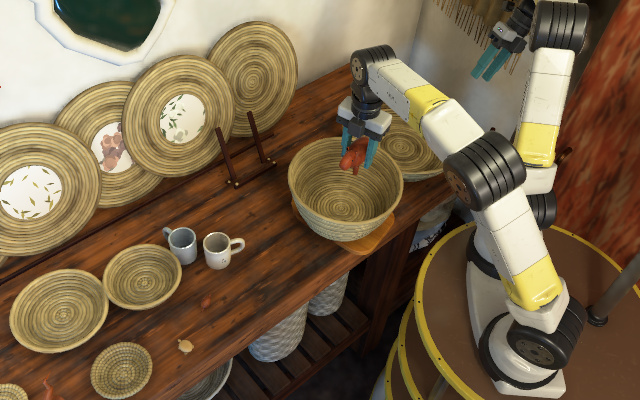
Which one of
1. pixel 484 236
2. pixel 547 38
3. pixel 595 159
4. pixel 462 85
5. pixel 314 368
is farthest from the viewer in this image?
pixel 462 85

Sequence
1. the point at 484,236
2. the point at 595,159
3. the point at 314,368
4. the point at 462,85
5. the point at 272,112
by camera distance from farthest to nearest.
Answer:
the point at 462,85 → the point at 314,368 → the point at 272,112 → the point at 595,159 → the point at 484,236

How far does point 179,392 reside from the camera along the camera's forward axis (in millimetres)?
1264

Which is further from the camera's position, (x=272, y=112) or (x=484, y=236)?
(x=272, y=112)

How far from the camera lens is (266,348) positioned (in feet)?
5.95

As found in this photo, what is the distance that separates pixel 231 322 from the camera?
1319 millimetres

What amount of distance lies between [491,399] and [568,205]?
63.9 centimetres

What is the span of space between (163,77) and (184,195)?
0.30m

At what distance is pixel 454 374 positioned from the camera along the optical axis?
51.41 inches

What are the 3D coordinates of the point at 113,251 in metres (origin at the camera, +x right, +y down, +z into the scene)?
(-0.487, 0.121, 1.413)

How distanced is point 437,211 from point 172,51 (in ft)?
3.54

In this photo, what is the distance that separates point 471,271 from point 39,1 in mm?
1079

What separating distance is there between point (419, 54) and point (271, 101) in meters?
0.74

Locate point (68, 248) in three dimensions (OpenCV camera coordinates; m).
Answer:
(-0.591, 0.114, 1.409)

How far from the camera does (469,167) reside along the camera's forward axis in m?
0.93

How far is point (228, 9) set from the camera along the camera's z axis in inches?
57.48

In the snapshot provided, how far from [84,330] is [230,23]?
0.80 m

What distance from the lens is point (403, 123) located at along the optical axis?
5.799 ft

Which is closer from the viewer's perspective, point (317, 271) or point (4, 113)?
point (4, 113)

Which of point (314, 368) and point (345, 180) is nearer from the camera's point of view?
point (345, 180)

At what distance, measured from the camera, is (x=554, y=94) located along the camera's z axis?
122.1 cm

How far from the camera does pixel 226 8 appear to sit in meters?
1.45

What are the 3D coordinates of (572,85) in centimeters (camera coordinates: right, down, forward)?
(91.1, -41.3, 216.4)
